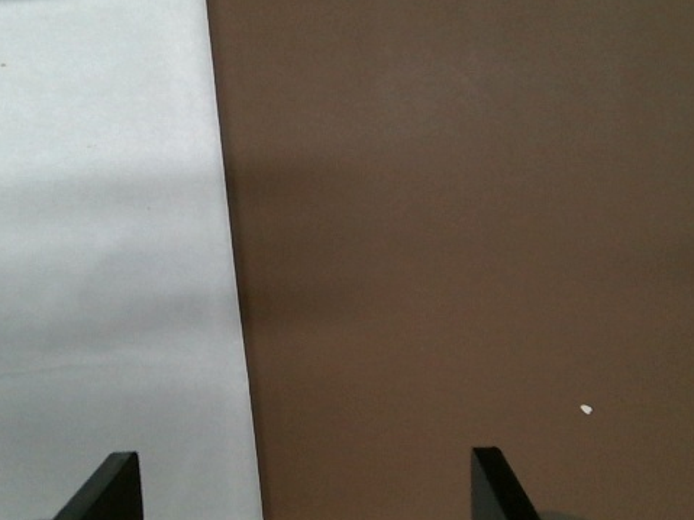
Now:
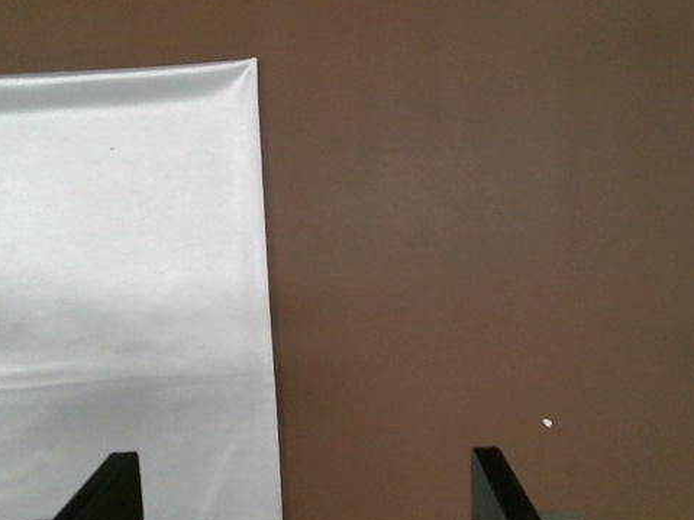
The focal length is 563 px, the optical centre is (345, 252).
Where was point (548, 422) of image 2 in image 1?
[588, 409]
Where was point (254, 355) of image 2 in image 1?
[218, 337]
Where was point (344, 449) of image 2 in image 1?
[336, 445]
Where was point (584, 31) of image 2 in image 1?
out of view
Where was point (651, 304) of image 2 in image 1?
out of view
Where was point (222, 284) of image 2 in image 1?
[171, 249]
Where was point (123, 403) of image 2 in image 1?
[59, 397]
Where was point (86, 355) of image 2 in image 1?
[3, 341]
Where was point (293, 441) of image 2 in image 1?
[273, 436]
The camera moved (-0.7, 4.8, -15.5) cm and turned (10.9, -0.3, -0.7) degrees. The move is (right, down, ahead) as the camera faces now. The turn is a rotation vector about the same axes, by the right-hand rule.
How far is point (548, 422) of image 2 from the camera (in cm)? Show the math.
In image 1: (588, 409)
Lens distortion: small
Without the rotation = (588, 409) rotated by (-10.9, 0.3, 0.7) degrees = (608, 536)
Parallax in y = 536 − 422 = 114 px
Pixels from centre = 536 − 252 = 284 px
Depth = (focal length × move down − pixels from centre × move ahead) / parallax = (563 × 4.8 − 284 × (-15.5)) / 114 = (2702.4 − (-4402)) / 114 = 7104.4 / 114 = 62.3 cm
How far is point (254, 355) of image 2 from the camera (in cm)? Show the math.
In image 1: (218, 337)
Lens distortion: small
Without the rotation = (218, 337) rotated by (-10.9, 0.3, 0.7) degrees = (213, 449)
Parallax in y = 449 − 355 = 94 px
Pixels from centre = 449 − 252 = 197 px
Depth = (focal length × move down − pixels from centre × move ahead) / parallax = (563 × 4.8 − 197 × (-15.5)) / 94 = (2702.4 − (-3053.5)) / 94 = 5755.9 / 94 = 61.2 cm
